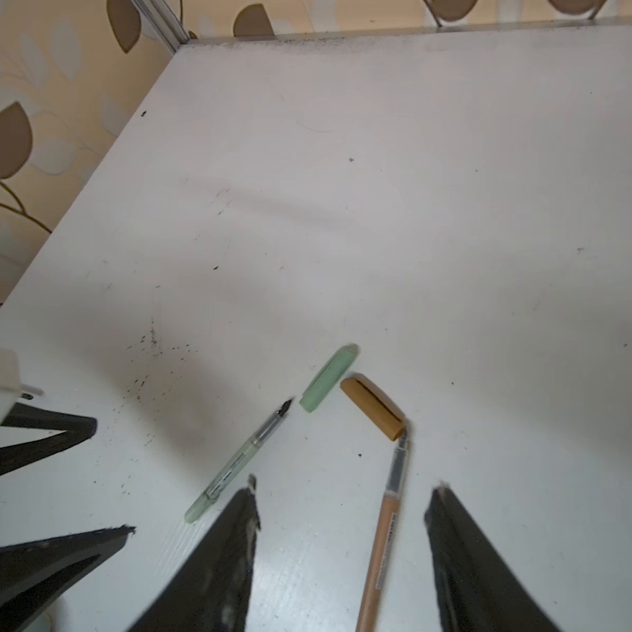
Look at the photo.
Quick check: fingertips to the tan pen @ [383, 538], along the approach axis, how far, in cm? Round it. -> 8 centimeters
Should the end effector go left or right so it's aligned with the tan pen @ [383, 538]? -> right
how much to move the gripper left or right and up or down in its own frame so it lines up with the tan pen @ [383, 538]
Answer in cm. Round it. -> 3 centimeters right / 15 centimeters down
